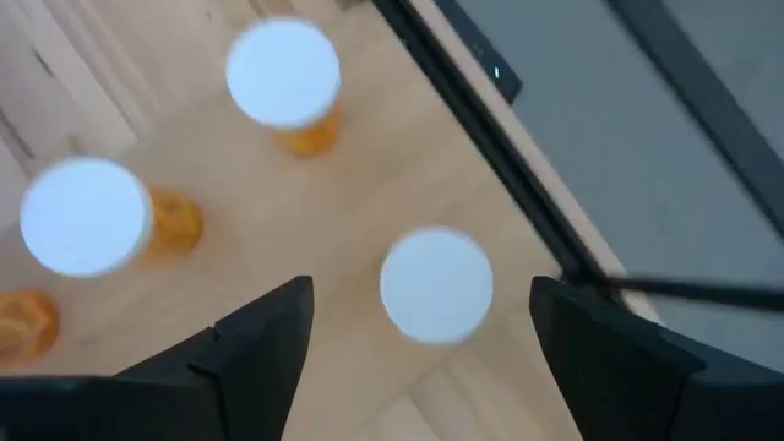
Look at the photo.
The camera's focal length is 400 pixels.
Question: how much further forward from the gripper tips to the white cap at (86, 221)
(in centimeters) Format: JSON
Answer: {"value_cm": 4.7}

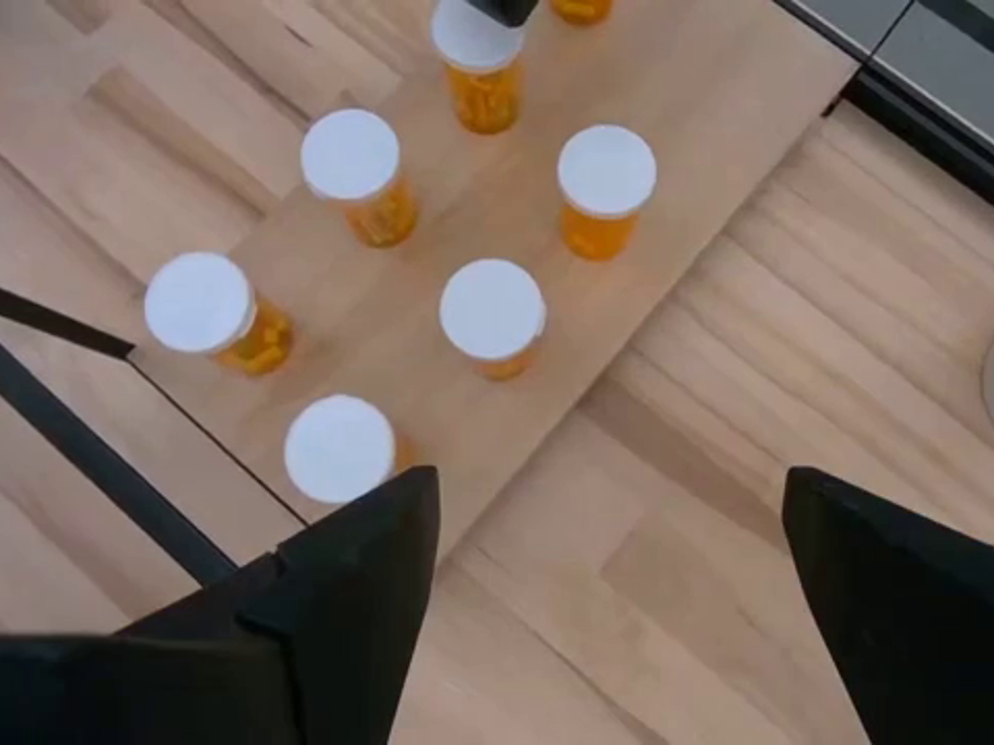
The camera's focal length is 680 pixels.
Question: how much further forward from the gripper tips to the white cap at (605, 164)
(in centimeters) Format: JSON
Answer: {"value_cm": 23.1}

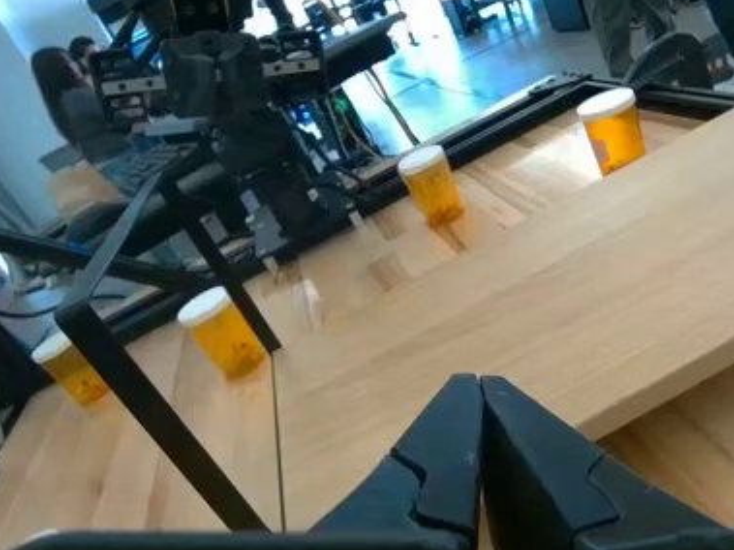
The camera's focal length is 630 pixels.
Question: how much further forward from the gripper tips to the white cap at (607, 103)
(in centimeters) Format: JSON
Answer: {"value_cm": 42.5}

